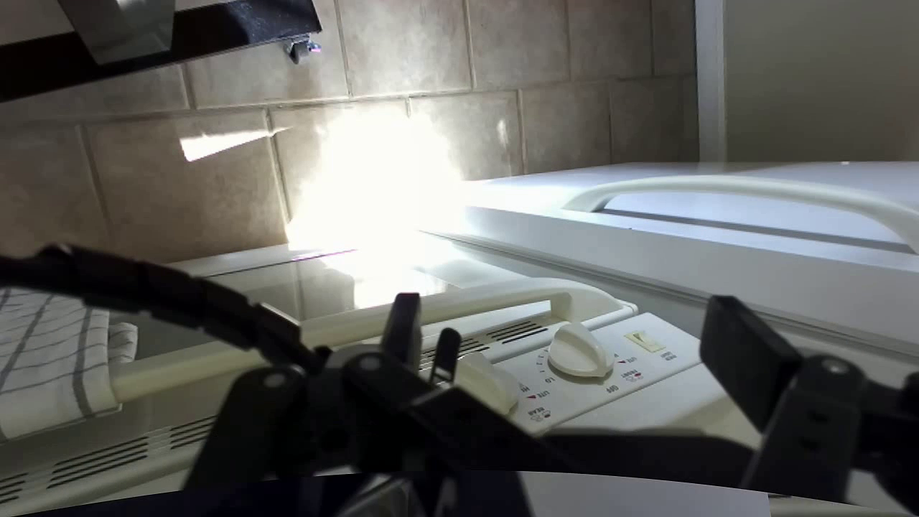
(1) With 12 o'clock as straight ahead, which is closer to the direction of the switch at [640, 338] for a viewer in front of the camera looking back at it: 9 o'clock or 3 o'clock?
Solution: 9 o'clock
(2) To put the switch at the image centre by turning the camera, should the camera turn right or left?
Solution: Right
